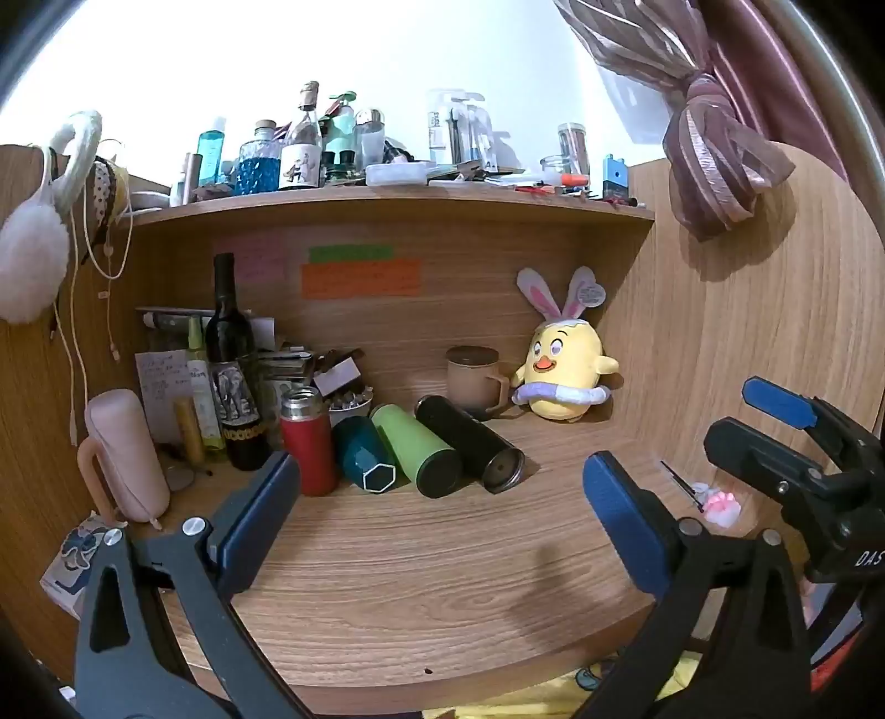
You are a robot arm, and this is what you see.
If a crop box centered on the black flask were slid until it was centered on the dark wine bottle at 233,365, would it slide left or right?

Left

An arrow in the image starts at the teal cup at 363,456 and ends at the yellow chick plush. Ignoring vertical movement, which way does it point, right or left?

Right

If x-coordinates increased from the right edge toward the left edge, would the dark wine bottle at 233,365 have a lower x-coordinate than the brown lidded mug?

No

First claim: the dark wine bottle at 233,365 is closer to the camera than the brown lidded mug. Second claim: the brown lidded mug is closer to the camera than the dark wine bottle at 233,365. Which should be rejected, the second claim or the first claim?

The second claim

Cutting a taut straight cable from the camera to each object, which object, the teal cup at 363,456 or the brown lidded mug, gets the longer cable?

The brown lidded mug

